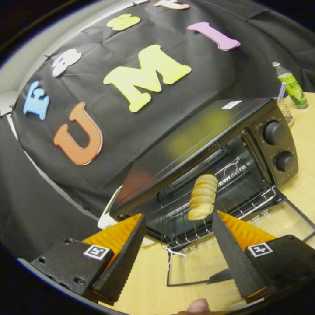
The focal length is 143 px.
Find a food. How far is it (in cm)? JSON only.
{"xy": [203, 197], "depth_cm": 23.4}
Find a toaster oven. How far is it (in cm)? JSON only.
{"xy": [210, 145], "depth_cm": 16.9}
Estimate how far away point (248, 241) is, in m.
0.080
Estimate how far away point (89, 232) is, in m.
0.657
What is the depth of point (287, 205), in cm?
18.7
